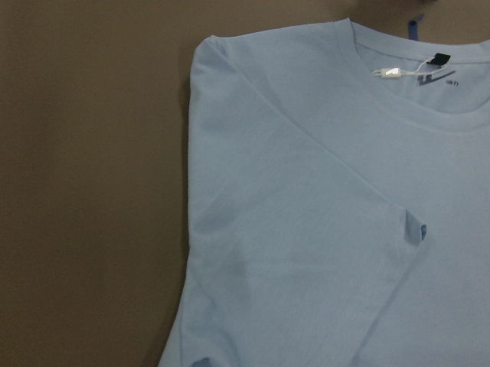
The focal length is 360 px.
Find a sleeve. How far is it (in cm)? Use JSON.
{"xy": [302, 251], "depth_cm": 25.6}
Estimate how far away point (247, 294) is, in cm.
24.0
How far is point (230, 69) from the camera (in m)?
0.302
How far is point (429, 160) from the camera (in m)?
0.299
